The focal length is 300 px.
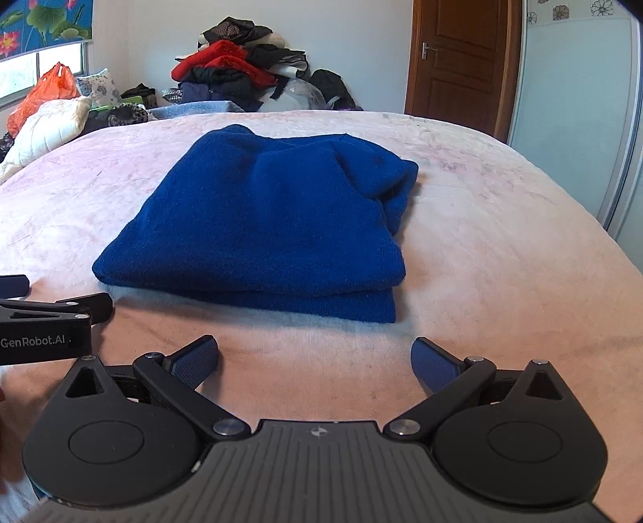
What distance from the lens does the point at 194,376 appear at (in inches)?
3.98

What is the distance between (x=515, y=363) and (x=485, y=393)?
0.247 feet

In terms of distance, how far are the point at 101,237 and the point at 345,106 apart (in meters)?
2.036

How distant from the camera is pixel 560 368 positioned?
0.121 m

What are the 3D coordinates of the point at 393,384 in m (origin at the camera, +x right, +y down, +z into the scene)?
(0.034, 0.052, 0.125)

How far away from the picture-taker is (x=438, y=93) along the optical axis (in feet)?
6.240

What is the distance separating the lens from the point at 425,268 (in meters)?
0.190

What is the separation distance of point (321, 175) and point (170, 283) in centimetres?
12.3

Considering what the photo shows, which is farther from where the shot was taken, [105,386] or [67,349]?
[67,349]

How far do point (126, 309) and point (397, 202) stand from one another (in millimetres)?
210

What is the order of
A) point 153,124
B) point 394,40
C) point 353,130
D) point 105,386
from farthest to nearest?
point 394,40, point 153,124, point 353,130, point 105,386

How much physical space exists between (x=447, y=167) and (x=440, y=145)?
13.3cm

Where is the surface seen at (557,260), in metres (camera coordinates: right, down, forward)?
(0.211, -0.007, 0.202)

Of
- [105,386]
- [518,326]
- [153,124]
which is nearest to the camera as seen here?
[105,386]

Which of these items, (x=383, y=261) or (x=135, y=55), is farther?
(x=135, y=55)

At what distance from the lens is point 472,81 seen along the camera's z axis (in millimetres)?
1779

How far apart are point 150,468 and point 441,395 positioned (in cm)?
6.9

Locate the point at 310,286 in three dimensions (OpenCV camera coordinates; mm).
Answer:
(-4, 9, 145)

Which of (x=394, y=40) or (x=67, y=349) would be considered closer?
(x=67, y=349)

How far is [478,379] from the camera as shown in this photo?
0.073 metres

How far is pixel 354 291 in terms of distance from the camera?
14.7 cm

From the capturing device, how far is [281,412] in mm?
114

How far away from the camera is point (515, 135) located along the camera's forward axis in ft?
3.305
